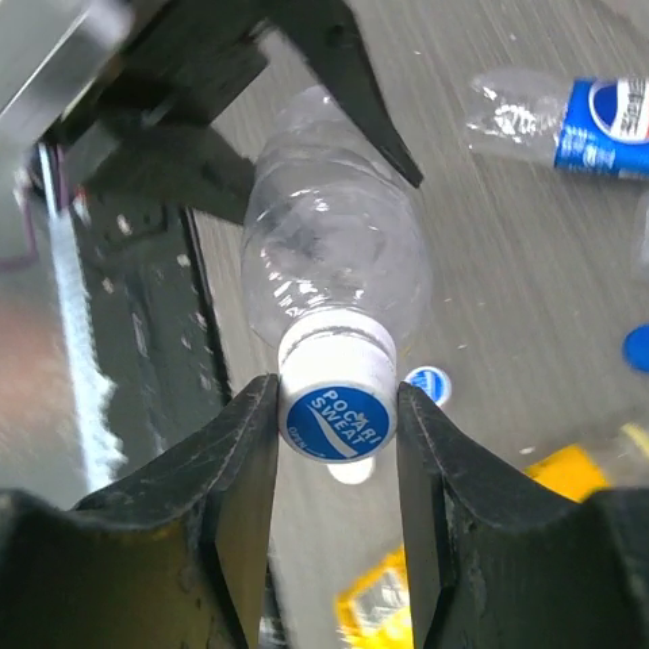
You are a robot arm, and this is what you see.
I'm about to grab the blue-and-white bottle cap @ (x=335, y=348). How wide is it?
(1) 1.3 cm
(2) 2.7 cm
2
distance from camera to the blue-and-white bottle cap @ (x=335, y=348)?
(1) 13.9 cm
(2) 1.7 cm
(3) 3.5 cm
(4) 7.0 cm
1
